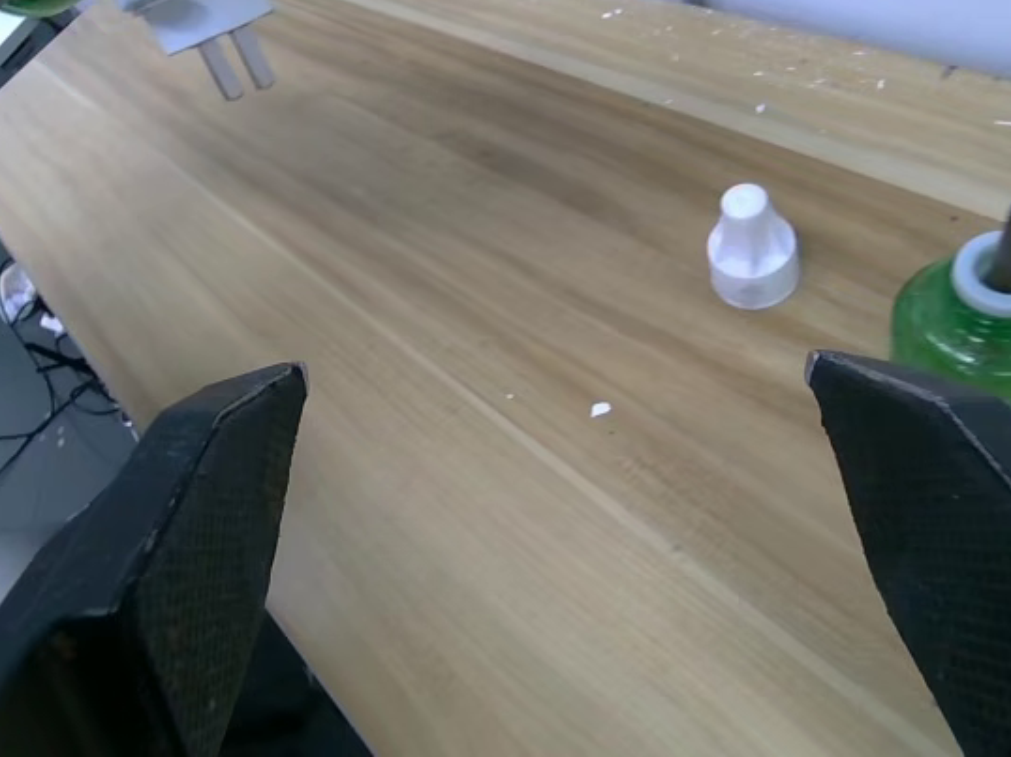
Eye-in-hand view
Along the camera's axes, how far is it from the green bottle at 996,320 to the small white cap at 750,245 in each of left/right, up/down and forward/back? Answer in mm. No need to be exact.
Left 37 millimetres, up 21 millimetres and forward 56 millimetres
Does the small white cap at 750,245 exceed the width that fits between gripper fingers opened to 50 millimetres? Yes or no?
No
